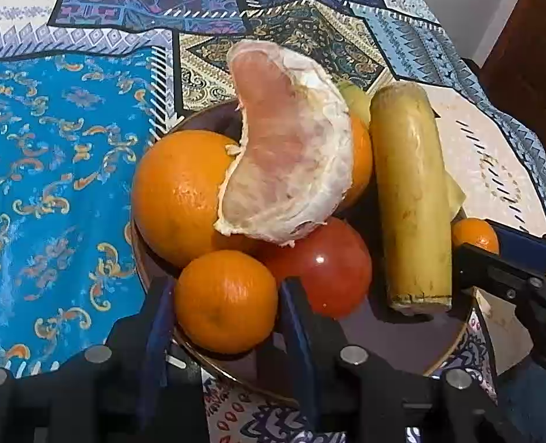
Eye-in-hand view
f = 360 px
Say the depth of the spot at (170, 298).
~11 cm

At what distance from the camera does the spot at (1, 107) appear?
~18 cm

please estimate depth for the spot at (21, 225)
~14 cm

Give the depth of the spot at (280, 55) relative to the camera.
~15 cm

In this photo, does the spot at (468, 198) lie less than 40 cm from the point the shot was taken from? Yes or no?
yes

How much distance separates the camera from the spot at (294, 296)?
~11 cm

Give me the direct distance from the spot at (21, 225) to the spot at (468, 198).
~29 cm

